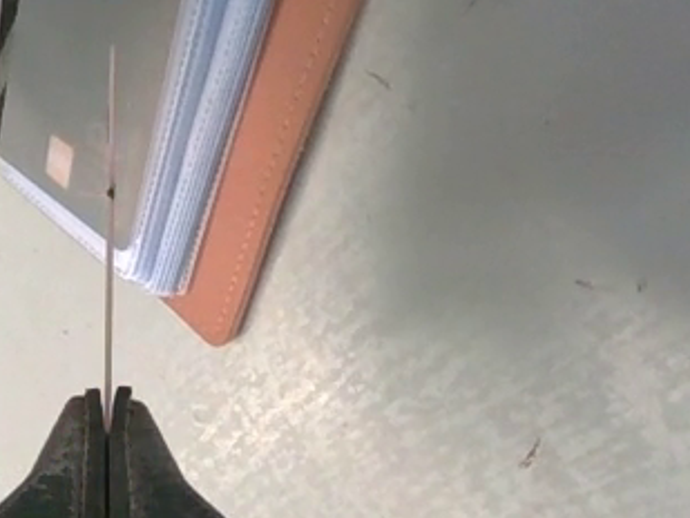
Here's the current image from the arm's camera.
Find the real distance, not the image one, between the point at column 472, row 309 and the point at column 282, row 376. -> approx. 2.0 in
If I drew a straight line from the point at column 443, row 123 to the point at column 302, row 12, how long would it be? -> approx. 1.3 in
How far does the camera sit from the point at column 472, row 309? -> approx. 6.9 in
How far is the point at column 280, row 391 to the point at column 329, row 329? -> approx. 0.9 in
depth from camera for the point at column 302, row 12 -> approx. 7.0 in
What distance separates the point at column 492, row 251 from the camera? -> approx. 6.7 in
